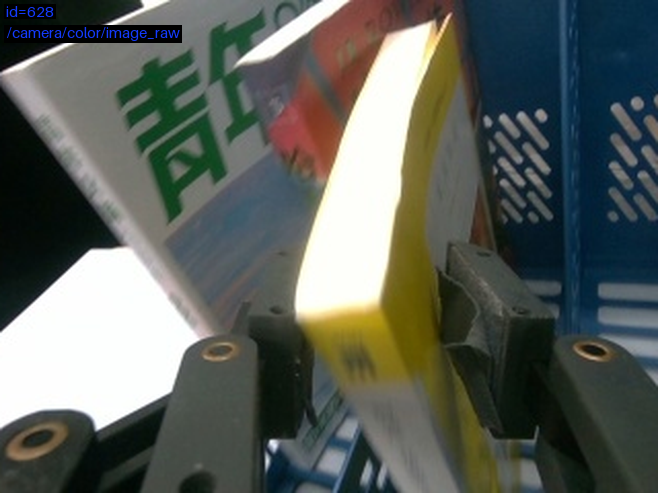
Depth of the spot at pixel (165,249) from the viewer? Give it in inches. 7.2 in
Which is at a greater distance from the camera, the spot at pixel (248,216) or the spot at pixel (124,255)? the spot at pixel (124,255)
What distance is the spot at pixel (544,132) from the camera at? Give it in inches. 10.9 in
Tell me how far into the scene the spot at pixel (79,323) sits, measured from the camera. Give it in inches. 20.6 in
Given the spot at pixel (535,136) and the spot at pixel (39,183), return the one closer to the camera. the spot at pixel (535,136)
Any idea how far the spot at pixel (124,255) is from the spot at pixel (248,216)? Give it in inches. 18.7 in
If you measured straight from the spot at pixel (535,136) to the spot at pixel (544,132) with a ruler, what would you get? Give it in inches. 0.2 in
